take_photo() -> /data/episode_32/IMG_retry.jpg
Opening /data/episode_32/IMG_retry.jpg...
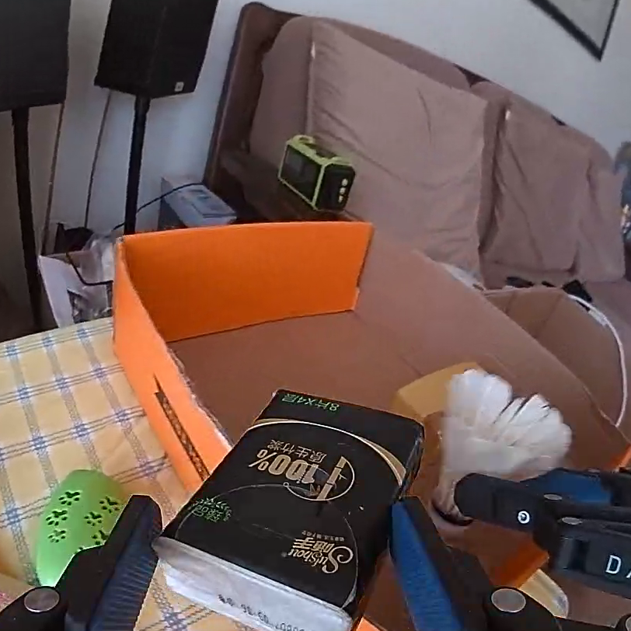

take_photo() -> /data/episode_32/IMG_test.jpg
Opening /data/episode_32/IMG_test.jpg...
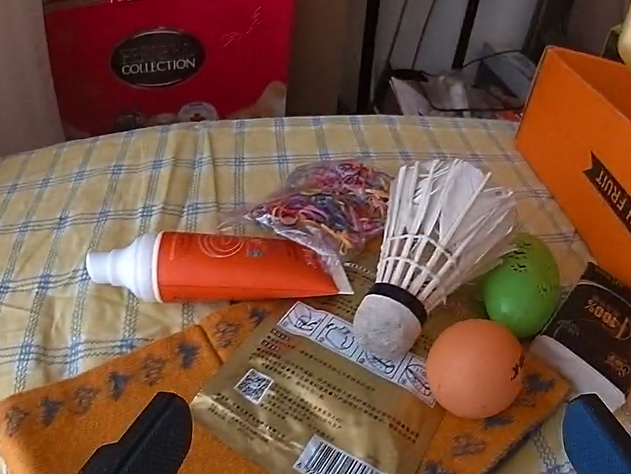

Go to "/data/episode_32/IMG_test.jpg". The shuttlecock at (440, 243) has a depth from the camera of 17.9 cm.
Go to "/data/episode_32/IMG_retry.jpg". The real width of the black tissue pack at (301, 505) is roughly 4.7 cm.
